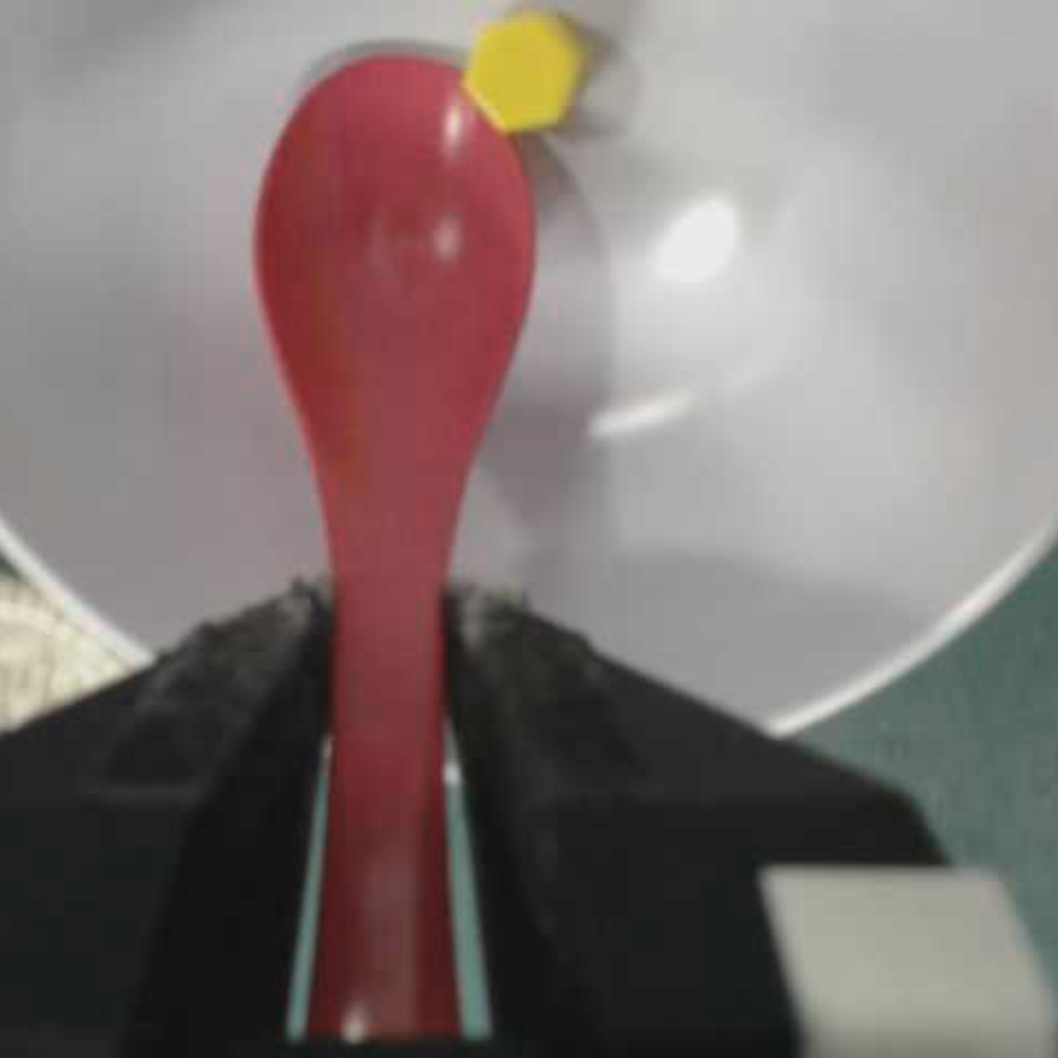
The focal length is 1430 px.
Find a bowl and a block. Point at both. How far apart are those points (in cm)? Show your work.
Bowl: pixel (770, 441), depth ~ 18.5 cm
Block: pixel (525, 73), depth ~ 18.8 cm
Offset across the image ~ 5.8 cm
Depth offset = 18.8 - 18.5 = 0.3 cm
Distance = sqrt(offset across the image**2 + depth offset**2) = sqrt(5.8**2 + 0.3**2) = 5.8 cm
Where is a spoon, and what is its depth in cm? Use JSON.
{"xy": [397, 289], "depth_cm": 18.1}
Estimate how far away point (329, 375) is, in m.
0.176
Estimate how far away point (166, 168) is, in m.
0.196
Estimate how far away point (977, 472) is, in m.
0.159
